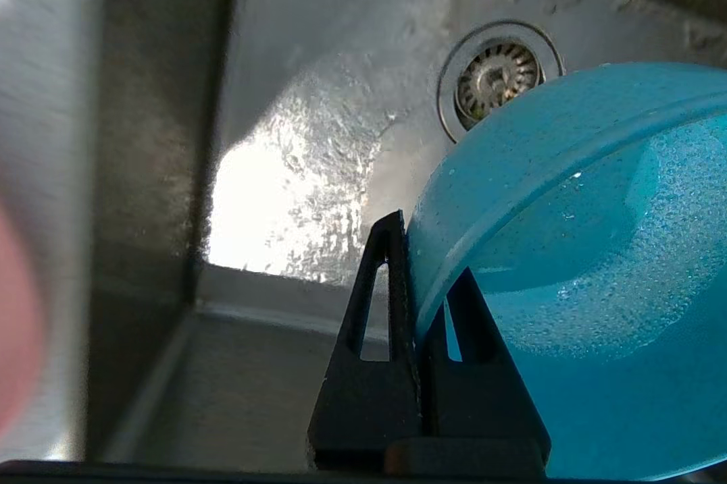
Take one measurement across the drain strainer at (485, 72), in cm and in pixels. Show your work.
Physical span ~ 10.5 cm
Edge pixels: (438, 103), (544, 36)
Span in pixels = sqrt((544 - 438)**2 + (103 - 36)**2) = 125 px
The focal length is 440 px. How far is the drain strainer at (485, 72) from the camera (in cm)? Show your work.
Distance from the camera = focal length * physical span / span in pixels = 440 * 10.5 / 125 = 37.0 cm
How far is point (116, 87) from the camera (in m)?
0.188
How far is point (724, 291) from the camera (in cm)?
16.5
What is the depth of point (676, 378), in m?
0.171
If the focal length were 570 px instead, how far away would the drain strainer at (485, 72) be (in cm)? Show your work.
Distance from the camera = focal length * physical span / span in pixels = 570 * 10.5 / 125 = 47.9 cm
